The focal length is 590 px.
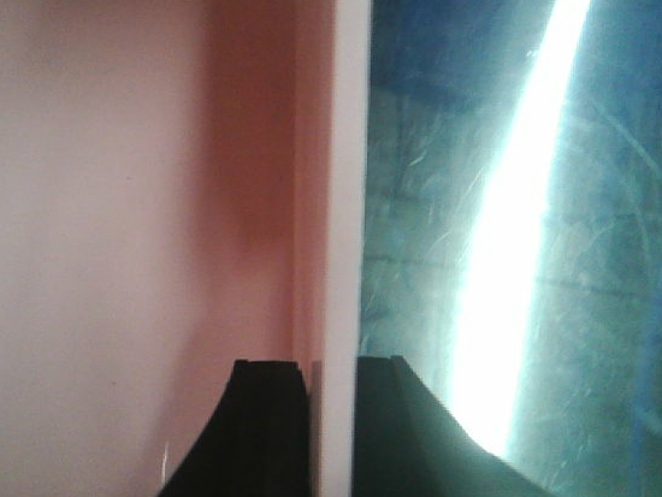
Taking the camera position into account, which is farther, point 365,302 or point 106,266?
point 365,302

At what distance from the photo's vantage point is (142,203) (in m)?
0.177

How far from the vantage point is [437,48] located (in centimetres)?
24.6

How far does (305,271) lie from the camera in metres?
0.181

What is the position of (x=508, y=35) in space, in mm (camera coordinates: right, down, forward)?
(73, -88, 249)

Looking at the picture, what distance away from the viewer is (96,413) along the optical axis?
17.8 cm

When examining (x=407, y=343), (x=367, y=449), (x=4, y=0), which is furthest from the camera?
(x=407, y=343)

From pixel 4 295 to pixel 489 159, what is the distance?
180 millimetres

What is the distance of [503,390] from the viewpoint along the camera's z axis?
0.228 meters

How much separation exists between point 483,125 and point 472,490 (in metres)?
0.194

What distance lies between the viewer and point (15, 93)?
172mm

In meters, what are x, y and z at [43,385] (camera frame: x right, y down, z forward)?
(-0.084, 0.040, 0.175)

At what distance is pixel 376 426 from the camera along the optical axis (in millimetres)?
86

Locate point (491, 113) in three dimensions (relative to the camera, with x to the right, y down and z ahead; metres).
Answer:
(0.065, -0.055, 0.244)

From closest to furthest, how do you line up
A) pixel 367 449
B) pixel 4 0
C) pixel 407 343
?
pixel 367 449, pixel 4 0, pixel 407 343

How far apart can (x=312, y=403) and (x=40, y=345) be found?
0.373ft

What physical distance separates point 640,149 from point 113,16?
0.204 meters

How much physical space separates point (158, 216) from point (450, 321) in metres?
0.117

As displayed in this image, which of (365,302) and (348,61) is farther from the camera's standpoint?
(365,302)

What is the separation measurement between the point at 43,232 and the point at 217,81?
2.67 inches

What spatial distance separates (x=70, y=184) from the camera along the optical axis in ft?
0.572

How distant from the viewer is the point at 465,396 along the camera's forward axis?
226 mm
